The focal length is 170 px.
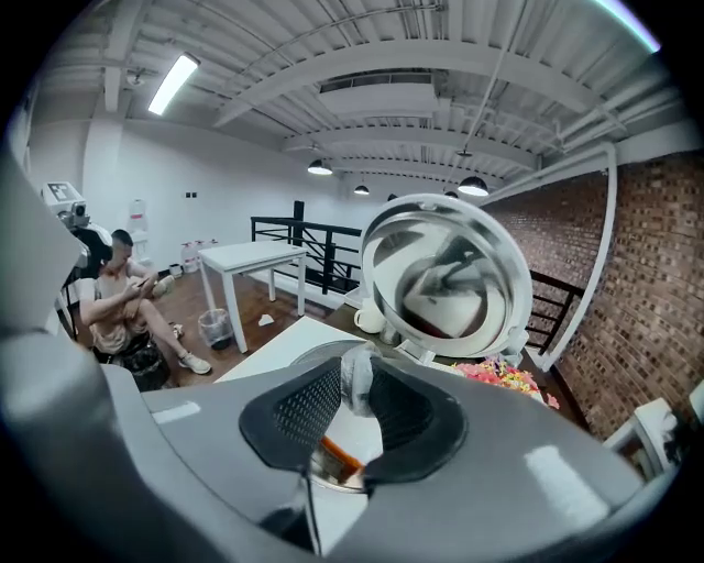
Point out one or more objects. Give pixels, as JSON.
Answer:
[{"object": "small whitish tea bag", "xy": [356, 374]}, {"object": "mirror-like lid", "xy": [446, 275]}]

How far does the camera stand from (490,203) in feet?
12.78

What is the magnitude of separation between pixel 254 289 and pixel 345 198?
16.862 ft

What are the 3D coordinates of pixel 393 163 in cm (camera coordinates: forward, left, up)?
(435.2, -119.5, 350.6)

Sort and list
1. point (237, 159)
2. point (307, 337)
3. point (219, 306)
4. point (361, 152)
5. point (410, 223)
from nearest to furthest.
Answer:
point (410, 223) < point (307, 337) < point (219, 306) < point (237, 159) < point (361, 152)

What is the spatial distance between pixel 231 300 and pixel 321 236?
4.25m

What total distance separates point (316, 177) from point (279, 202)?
69.20 inches

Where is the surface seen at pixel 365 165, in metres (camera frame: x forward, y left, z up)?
(4.666, -0.386, 3.617)

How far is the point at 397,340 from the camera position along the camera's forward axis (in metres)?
0.50

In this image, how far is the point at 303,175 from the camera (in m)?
4.48

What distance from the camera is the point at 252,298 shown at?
2.00 meters

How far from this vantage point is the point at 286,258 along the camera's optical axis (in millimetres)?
1378

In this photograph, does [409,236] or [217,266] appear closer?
[409,236]

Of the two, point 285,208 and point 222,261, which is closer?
point 222,261

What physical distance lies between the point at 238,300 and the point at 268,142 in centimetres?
389.0

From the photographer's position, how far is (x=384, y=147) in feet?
11.85

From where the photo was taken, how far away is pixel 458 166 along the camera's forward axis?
3.59 meters

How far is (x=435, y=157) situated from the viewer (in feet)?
11.51
